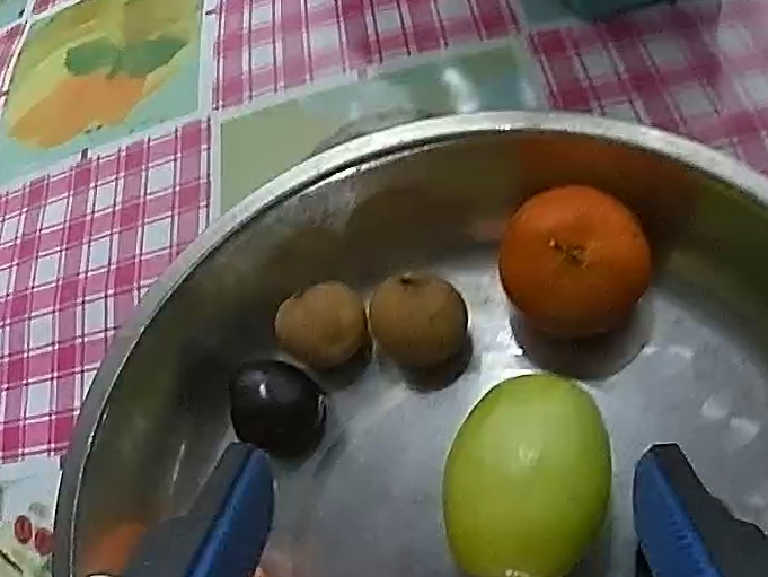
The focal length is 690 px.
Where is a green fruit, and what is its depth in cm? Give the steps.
Position in the image: (529, 462)
Edge pixels: (444, 471), (609, 488)
Span in pixels = sqrt((609 - 444)^2 + (488 - 471)^2) = 166 px
Physical span ≈ 3.7 cm
Depth = focal length * physical span / span in pixels = 690 * 3.7 / 166 = 15.4 cm
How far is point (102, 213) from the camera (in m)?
0.243
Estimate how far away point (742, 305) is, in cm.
17.8
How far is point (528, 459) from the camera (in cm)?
14.5
